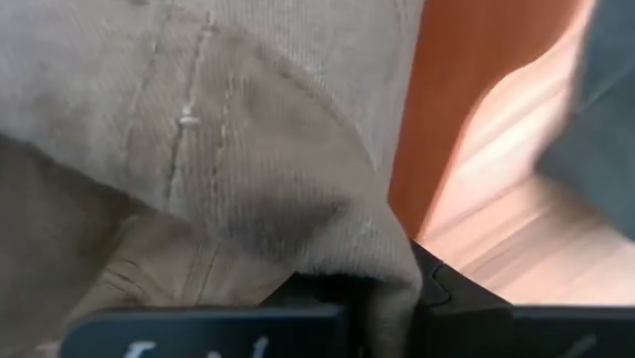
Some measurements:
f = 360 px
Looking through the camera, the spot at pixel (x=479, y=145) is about 8 inches away.
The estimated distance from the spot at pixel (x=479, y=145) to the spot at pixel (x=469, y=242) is 2 inches.
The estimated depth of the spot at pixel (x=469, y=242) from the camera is 8 inches.
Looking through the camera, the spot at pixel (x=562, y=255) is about 8 inches away.
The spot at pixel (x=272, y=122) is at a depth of 3 inches.
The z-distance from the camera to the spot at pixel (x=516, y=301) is 8 inches.
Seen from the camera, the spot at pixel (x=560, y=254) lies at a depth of 8 inches.
